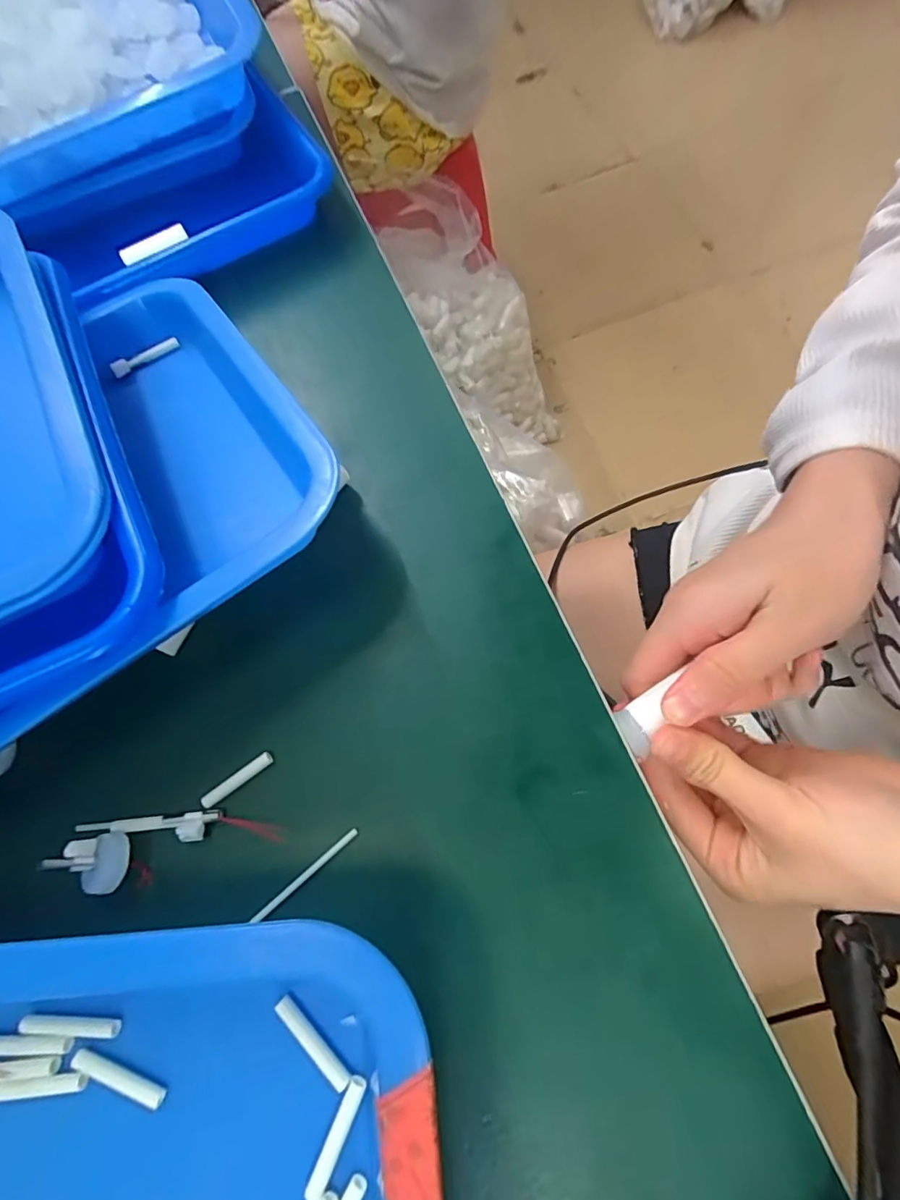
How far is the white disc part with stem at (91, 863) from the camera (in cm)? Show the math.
Endpoints: (41, 863), (130, 863)
Physical size ≈ 3.3 cm
Size in pixels = 130 − 41 = 89 px
Focal length ≈ 530 px
Distance from the camera = focal length × physical size / size in pixels = 530 × 3.3 / 89 = 19.7 cm
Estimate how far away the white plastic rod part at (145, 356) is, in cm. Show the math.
Endpoints: (111, 373), (179, 341)
Physical size ≈ 4.2 cm
Size in pixels = √((179 − 111)² + (373 − 341)²) = 75 px
Distance from the camera = focal length × physical size / size in pixels = 530 × 4.2 / 75 = 29.7 cm
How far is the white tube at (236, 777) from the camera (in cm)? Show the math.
Endpoints: (201, 807), (271, 754)
Physical size ≈ 3.5 cm
Size in pixels = √((271 − 201)² + (807 − 754)²) = 88 px
Distance from the camera = focal length × physical size / size in pixels = 530 × 3.5 / 88 = 21.1 cm
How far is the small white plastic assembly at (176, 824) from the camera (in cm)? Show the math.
Endpoints: (76, 833), (223, 816)
Physical size ≈ 5.9 cm
Size in pixels = √((223 − 76)² + (833 − 816)²) = 148 px
Distance from the camera = focal length × physical size / size in pixels = 530 × 5.9 / 148 = 21.1 cm
